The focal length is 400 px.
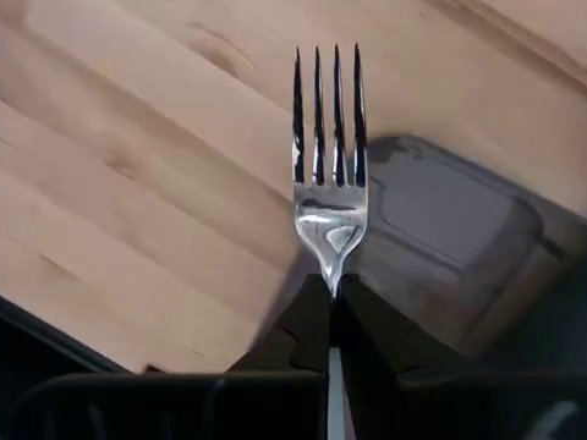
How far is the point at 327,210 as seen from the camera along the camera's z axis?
0.363 ft

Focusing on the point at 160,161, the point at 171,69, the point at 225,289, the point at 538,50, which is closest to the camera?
the point at 538,50

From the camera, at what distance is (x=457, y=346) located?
0.261m

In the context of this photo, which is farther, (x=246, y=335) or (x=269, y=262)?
(x=246, y=335)

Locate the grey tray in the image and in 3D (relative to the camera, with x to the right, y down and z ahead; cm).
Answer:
[498,243], at (12.2, 1.4, 23.4)

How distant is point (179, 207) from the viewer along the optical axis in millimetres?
261

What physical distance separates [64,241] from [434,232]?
0.255m

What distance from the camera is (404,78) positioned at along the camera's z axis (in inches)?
8.38

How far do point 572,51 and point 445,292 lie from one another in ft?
0.486

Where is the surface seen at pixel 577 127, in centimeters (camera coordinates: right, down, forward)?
(15.0, -4.9, 20.6)

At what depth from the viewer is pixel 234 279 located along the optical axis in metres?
0.273

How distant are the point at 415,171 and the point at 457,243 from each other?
0.172ft

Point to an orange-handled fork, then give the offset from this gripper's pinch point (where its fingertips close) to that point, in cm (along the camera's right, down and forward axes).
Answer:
(327, 187), offset (-0.3, -2.8, 0.2)

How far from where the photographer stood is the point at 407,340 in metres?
0.069

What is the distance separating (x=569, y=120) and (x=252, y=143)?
173 mm

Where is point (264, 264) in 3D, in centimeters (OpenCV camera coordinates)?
(-1.9, 3.0, 26.5)

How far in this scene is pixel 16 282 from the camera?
30.7 cm

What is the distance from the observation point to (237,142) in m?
0.241

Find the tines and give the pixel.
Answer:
[338, 122]

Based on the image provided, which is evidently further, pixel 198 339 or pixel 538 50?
pixel 198 339
